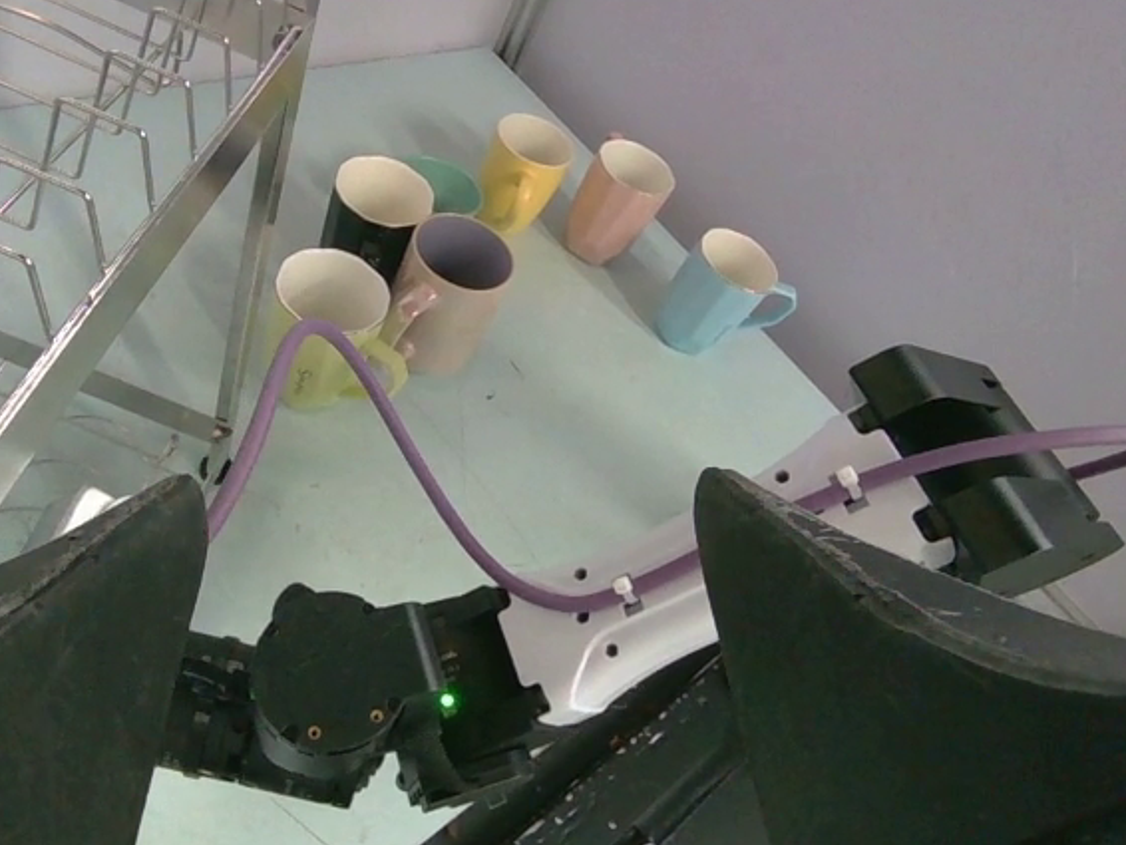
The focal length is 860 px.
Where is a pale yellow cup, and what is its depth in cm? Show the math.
Location: (528, 160)
Endpoints: (486, 163), (557, 188)
Size in the image = √((557 − 486)² + (188 − 163)²) = 75 px
Actual size ≈ 7.3 cm
Depth = focal length × actual size / size in the image = 860 × 7.3 / 75 = 83.7 cm
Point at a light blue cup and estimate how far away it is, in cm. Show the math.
Location: (727, 275)
Endpoints: (675, 347), (766, 255)
Size in the image = √((766 − 675)² + (347 − 255)²) = 129 px
Actual size ≈ 12.2 cm
Depth = focal length × actual size / size in the image = 860 × 12.2 / 129 = 81.3 cm
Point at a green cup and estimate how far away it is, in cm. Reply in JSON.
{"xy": [464, 189], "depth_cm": 83.4}
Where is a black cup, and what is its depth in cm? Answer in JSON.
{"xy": [382, 193], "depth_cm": 71.8}
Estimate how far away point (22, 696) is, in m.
0.087
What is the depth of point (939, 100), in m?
0.779
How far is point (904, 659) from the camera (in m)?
0.080
